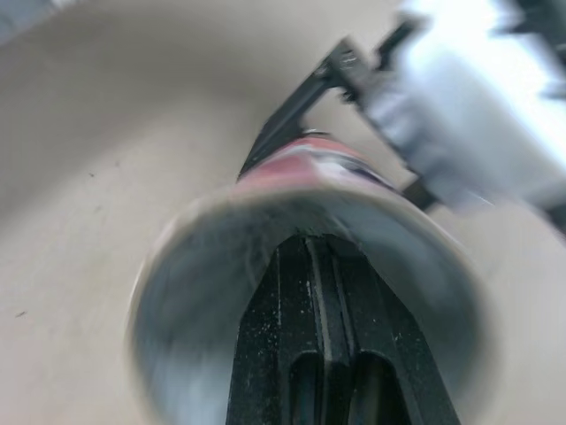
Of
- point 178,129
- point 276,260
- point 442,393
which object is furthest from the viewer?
point 178,129

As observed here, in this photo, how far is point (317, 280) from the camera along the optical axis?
0.228 feet

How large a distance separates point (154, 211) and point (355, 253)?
139 millimetres

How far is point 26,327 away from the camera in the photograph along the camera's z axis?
0.513 ft

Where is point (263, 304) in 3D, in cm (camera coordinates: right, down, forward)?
(-0.4, 1.7, 6.6)

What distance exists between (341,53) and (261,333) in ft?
0.295

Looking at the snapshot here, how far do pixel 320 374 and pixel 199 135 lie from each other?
0.552 ft

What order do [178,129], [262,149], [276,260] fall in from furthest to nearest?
1. [178,129]
2. [262,149]
3. [276,260]

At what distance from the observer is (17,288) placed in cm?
15.8

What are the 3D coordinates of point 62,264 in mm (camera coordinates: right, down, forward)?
(-108, 25, 166)

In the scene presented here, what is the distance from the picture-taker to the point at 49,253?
0.540 feet

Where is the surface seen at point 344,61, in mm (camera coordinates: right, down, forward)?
(19, -48, 109)

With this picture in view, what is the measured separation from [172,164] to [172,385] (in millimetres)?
139

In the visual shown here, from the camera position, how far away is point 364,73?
10.6 cm

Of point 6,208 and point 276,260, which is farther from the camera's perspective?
point 6,208

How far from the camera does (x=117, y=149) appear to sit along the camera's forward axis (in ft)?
0.600

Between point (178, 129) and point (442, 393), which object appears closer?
point (442, 393)

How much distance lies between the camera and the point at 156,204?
18.6 cm

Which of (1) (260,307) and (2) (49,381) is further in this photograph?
(2) (49,381)

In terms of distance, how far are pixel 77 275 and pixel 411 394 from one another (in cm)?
16.6

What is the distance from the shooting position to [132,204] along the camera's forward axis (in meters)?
0.181

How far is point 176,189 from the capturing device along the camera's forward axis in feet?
0.625
